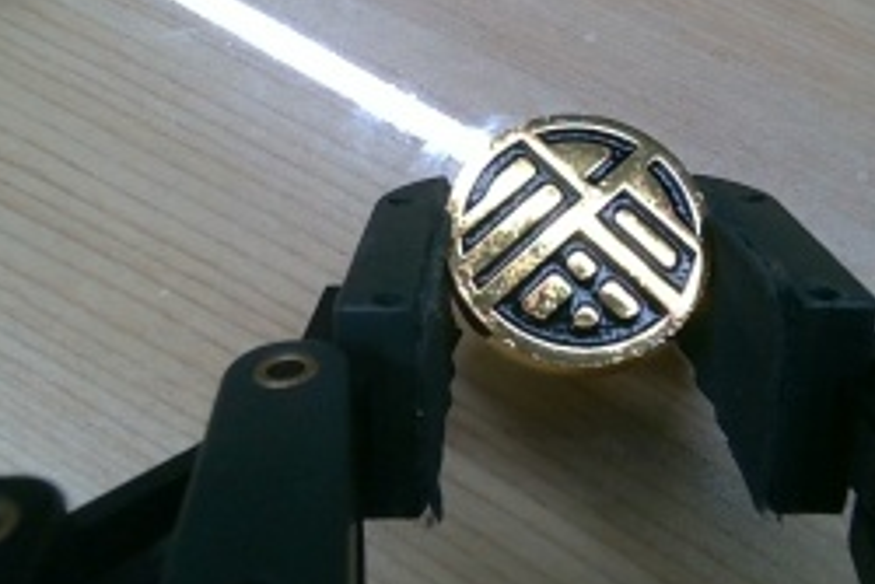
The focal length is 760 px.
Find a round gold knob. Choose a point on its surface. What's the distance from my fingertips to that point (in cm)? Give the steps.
Where the fingertips would meet: at (562, 240), depth: about 11.2 cm
Round gold knob: at (572, 208), depth: about 9.2 cm
Ahead = object depth - fingertip depth = 9.2 - 11.2 = -2.0 cm
Right of the fingertips: about 0.0 cm
Down from the fingertips: about -0.5 cm
Straight-line distance = sqrt(ahead^2 + right^2 + down^2) = sqrt((-2.0)^2 + 0.0^2 + (-0.5)^2) = 2.1 cm
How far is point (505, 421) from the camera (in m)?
0.112
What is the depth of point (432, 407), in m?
0.077
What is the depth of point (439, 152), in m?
0.129
